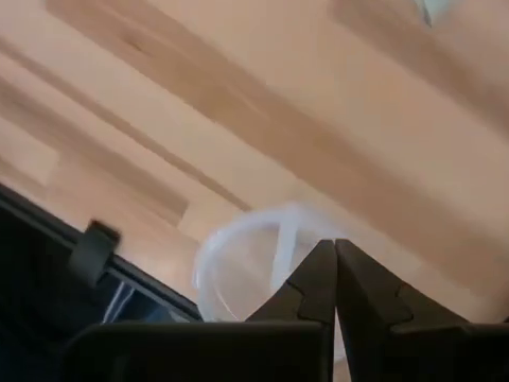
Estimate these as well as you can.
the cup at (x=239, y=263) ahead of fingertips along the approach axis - 5.0 in
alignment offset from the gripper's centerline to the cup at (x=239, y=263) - left by 2.3 in, down by 3.4 in
